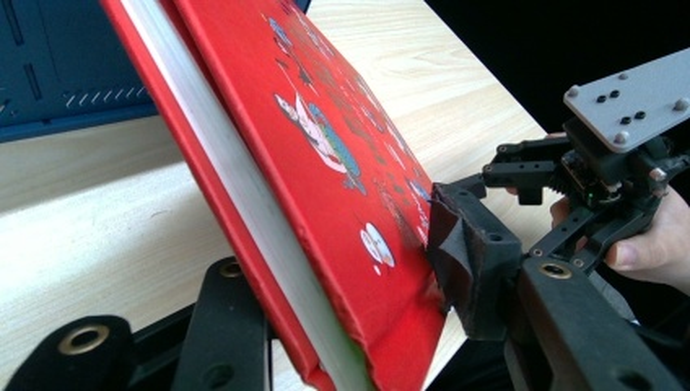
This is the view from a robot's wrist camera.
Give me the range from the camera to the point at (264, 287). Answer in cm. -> I'd say 6.1 centimetres.
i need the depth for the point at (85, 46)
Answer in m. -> Approximately 0.181 metres.
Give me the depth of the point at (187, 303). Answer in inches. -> Close to 7.6 inches.
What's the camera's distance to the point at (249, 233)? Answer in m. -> The point at (249, 233) sits about 0.063 metres away.
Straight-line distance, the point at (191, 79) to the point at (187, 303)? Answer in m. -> Around 0.163 metres.
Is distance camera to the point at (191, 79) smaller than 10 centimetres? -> Yes.
